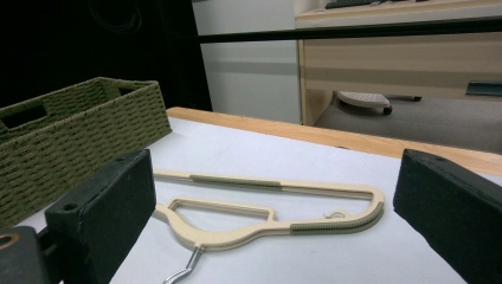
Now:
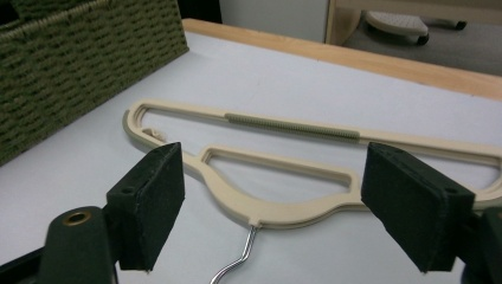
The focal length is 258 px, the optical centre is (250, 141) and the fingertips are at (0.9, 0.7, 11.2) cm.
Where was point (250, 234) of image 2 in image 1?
[196, 254]
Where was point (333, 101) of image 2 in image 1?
[270, 162]
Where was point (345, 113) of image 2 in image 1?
[276, 170]
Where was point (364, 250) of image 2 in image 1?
[273, 260]
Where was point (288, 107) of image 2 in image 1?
[237, 168]
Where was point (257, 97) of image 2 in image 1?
[216, 163]
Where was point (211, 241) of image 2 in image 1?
[168, 262]
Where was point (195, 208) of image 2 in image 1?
[160, 241]
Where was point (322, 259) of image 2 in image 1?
[243, 268]
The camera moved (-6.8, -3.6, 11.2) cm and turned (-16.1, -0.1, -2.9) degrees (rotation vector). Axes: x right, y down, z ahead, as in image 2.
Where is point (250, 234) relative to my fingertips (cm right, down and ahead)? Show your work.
In image 1: (196, 254)
Lens distortion: small
Corrected for the turn = (196, 254) rotated by (16.1, 0.1, 2.9) degrees = (197, 173)
Disparity in y = 173 - 234 = -61 px
Pixels from centre = 173 - 141 = 32 px
Depth = (focal length * move down - pixels from centre * move ahead) / disparity = (258 * (-3.6) - 32 * 11.2) / (-61) = (-928.8 - 358.4) / (-61) = -1287.2 / (-61) = 21.1 cm
Right of the camera = (x - centre x) * depth / focal length = (250 - 250) * 21.1 / 258 = 0.0 cm
Down from the camera = (y - centre y) * depth / focal length = (234 - 141) * 21.1 / 258 = 7.6 cm
From the fingertips = (right, down, depth) - fingertips = (0.0, 7.6, 21.1) - (0.9, 0.7, 11.2) = (-0.9, 6.9, 9.9) cm
Is that point where the fingertips would close? no
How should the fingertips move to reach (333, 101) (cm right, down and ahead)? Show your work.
In image 1: (270, 162)
Lens distortion: small
Corrected for the turn = (270, 162) rotated by (16.1, 0.1, 2.9) degrees = (272, 90)
Disparity in x = 272 - 333 = -61 px
Pixels from centre = 272 - 250 = 22 px
Depth = (focal length * move right - pixels from centre * move ahead) / disparity = (258 * (-6.8) - 22 * 11.2) / (-61) = (-1754.4 - 246.4) / (-61) = -2000.8 / (-61) = 32.8 cm
Right of the camera = (x - centre x) * depth / focal length = (333 - 250) * 32.8 / 258 = 10.6 cm
Down from the camera = (y - centre y) * depth / focal length = (101 - 141) * 32.8 / 258 = -5.1 cm
From the fingertips = (right, down, depth) - fingertips = (10.6, -5.1, 32.8) - (0.9, 0.7, 11.2) = (9.7, -5.8, 21.6) cm
Is that point where the fingertips would close? no
